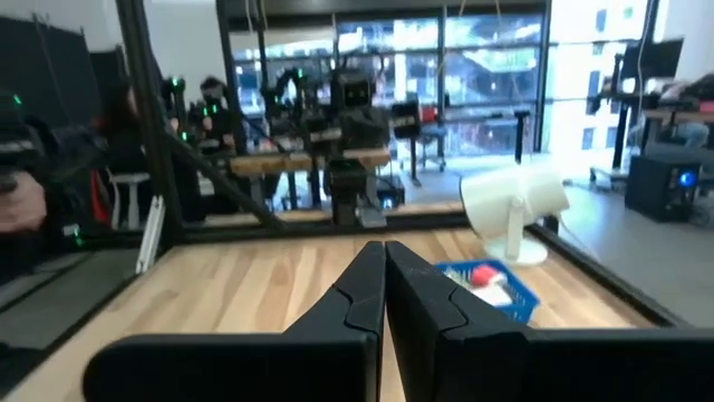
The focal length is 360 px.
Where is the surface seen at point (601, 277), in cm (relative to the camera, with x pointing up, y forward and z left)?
(-11.6, 52.2, -35.9)

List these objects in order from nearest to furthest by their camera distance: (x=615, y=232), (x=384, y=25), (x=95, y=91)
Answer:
1. (x=615, y=232)
2. (x=95, y=91)
3. (x=384, y=25)

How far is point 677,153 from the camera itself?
2.84 metres

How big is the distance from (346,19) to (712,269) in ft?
12.28

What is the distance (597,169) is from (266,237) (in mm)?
3809

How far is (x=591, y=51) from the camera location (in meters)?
4.02

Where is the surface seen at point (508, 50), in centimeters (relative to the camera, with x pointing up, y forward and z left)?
(165.0, 406.8, -173.0)

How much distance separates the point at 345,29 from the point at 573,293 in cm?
406.7

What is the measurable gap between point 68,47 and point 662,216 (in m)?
4.75

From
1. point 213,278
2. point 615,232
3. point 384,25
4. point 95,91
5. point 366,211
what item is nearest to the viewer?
point 213,278

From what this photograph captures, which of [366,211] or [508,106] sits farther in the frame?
[508,106]

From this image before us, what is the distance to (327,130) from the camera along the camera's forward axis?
0.55 metres

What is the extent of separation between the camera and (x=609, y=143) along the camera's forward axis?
4.22m

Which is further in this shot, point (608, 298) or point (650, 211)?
point (650, 211)

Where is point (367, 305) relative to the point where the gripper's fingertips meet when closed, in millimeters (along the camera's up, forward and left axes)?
(-1, -42, 8)

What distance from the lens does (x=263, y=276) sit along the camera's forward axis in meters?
0.60

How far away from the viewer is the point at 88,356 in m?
0.43

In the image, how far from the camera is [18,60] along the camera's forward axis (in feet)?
7.75

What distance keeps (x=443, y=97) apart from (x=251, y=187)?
3015 mm

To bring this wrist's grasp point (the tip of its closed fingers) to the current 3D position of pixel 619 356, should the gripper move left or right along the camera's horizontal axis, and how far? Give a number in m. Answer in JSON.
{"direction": "right", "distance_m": 0.016}

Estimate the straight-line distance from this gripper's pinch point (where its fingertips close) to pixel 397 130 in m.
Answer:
0.50

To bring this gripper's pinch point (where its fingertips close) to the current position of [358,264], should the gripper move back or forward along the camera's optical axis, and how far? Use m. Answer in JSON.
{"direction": "back", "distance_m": 0.021}

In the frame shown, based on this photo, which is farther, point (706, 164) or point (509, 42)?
point (509, 42)

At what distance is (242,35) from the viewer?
3483 millimetres

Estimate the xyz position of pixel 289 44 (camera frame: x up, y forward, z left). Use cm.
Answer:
(161.4, 381.9, 68.8)

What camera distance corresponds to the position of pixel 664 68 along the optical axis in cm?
306.5

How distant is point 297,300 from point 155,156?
41.8 cm
